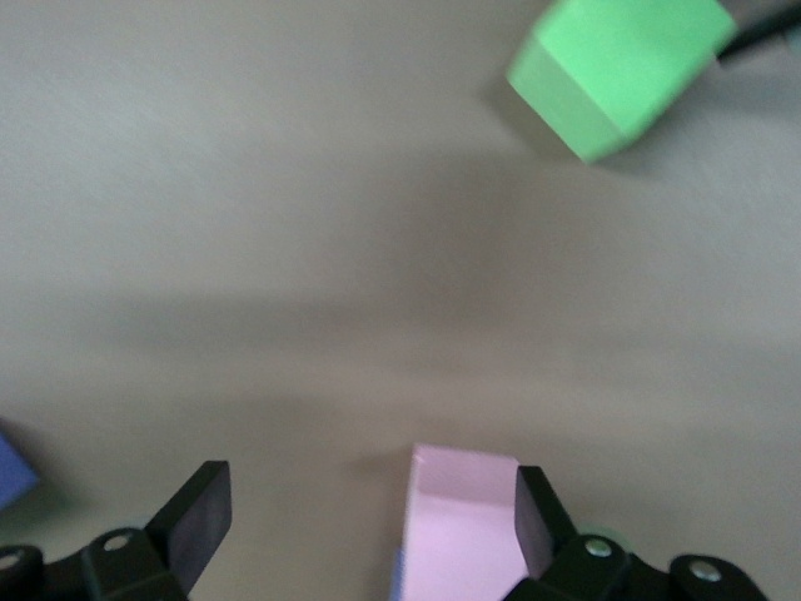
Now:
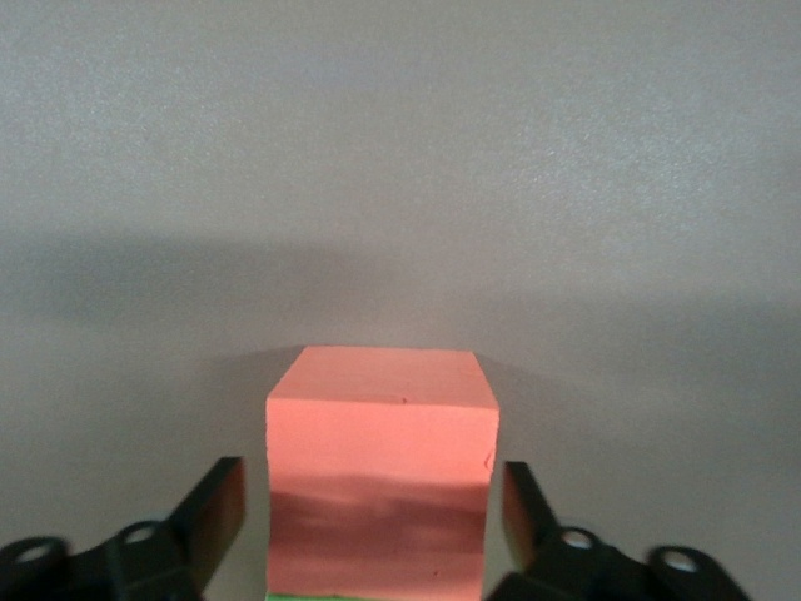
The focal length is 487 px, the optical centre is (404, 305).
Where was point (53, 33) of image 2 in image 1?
[255, 55]
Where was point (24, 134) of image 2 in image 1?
[233, 120]
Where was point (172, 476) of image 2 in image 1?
[320, 350]
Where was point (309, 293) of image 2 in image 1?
[417, 217]
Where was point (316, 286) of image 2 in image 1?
[421, 212]
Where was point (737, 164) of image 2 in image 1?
[704, 117]
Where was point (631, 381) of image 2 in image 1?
[639, 271]
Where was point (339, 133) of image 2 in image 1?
[436, 109]
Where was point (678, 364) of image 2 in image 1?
[672, 258]
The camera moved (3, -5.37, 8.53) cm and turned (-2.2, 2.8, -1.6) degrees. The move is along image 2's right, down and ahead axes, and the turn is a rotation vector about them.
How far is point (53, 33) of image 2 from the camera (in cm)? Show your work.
In image 1: (255, 55)
Lens distortion: small
Corrected for the turn = (255, 55) rotated by (2.2, -2.8, 1.6) degrees = (233, 22)
Shift in x = 233 − 53 = 180 px
Pixels from centre = 233 − 404 = -171 px
Depth = (focal length × move right − pixels from centre × move ahead) ÷ shift = (487 × 3 − (-171) × 8.53) ÷ 180 = (1461 − (-1458.63)) ÷ 180 = 2919.63 ÷ 180 = 16.2 cm
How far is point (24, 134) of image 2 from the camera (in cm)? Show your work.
In image 1: (233, 120)
Lens distortion: small
Corrected for the turn = (233, 120) rotated by (2.2, -2.8, 1.6) degrees = (209, 89)
Shift in x = 209 − 24 = 185 px
Pixels from centre = 209 − 404 = -195 px
Depth = (focal length × move right − pixels from centre × move ahead) ÷ shift = (487 × 3 − (-195) × 8.53) ÷ 185 = (1461 − (-1663.35)) ÷ 185 = 3124.35 ÷ 185 = 16.9 cm
